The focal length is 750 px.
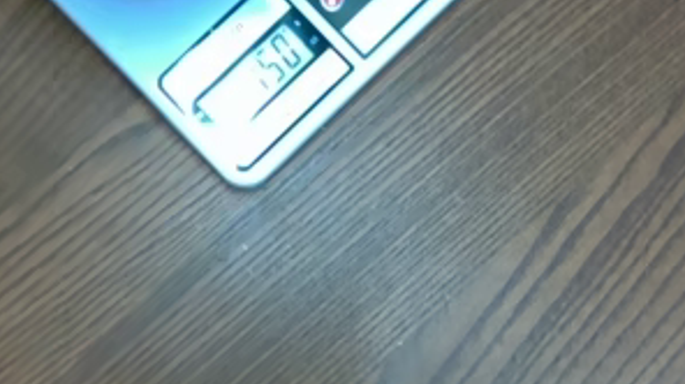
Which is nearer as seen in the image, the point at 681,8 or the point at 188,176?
the point at 188,176

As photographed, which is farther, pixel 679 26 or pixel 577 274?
pixel 679 26

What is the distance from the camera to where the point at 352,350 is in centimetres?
32.8

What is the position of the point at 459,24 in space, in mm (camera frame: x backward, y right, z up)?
(-357, 53, 77)

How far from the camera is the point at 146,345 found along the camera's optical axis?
323 millimetres

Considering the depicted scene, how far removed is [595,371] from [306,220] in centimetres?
14.2

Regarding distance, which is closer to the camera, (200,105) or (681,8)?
(200,105)

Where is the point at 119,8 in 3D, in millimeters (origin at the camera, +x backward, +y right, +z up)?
(-326, -98, 80)

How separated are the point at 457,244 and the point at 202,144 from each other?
0.395 feet

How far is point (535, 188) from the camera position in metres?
0.346

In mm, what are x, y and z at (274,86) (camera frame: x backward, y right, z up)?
(-330, -30, 45)

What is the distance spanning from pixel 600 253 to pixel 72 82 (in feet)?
0.824

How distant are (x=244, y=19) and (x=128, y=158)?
3.19 inches

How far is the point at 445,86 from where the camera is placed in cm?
35.2

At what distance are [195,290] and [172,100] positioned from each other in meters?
0.084

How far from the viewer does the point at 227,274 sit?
1.086 ft

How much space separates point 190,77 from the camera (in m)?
0.325

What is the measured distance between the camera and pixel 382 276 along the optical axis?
33.5 cm

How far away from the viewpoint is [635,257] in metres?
0.343

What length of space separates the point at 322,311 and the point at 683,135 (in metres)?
0.181

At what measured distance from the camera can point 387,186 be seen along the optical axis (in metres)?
0.342
